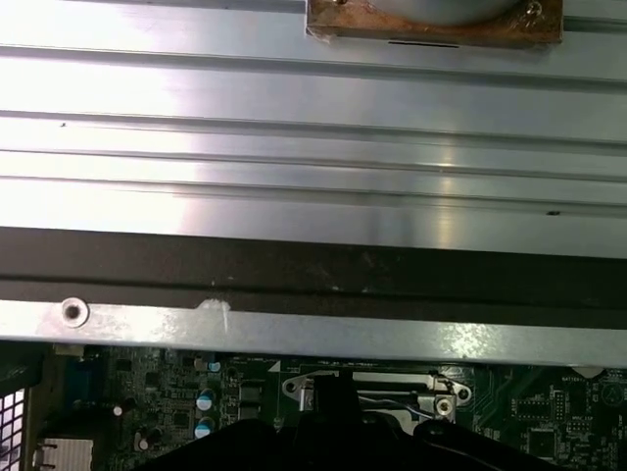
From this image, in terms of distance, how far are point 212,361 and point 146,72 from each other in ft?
0.587

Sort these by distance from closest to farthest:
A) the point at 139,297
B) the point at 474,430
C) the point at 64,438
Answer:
the point at 139,297
the point at 64,438
the point at 474,430

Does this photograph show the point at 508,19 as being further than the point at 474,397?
Yes

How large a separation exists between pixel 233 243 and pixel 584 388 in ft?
0.776

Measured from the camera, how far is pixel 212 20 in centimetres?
24.1

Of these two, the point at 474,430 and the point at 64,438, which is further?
the point at 474,430

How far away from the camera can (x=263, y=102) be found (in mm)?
242

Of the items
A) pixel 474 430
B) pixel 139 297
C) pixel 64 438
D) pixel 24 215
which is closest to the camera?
pixel 139 297

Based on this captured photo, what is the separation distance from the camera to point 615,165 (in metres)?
0.249

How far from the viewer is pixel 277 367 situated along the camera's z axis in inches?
8.26

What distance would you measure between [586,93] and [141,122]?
28.3 cm

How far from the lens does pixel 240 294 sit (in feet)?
0.211

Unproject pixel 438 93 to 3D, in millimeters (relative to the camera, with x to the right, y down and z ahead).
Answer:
(80, -92, 245)

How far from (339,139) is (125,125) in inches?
5.25

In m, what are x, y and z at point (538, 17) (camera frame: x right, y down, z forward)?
(0.140, -0.137, 0.238)

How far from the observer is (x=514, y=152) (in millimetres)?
247

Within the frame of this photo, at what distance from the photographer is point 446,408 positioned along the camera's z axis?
0.673 feet

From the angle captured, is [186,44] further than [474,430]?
Yes

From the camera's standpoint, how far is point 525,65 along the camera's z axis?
0.804 ft

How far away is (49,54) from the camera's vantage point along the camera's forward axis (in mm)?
237

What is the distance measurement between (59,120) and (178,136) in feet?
0.245

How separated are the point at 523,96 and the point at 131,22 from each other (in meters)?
0.251

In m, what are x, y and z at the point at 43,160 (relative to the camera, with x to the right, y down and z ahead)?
(-0.166, -0.049, 0.238)
